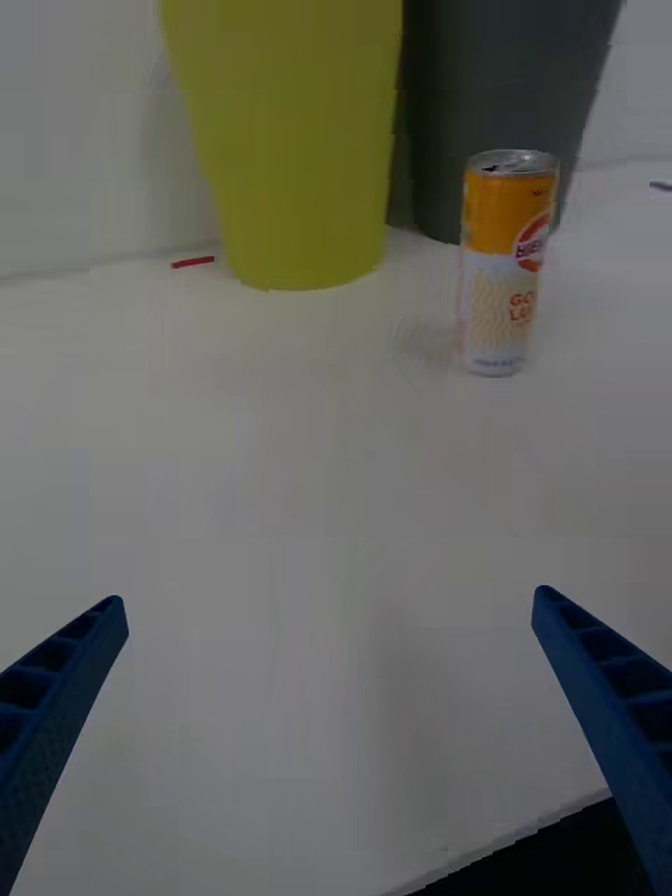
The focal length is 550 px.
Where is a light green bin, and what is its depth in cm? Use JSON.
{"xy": [294, 140], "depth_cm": 42.0}
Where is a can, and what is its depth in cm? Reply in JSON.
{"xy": [508, 265], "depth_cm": 32.6}
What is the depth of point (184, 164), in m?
0.56
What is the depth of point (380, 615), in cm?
24.9
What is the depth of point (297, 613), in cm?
25.3
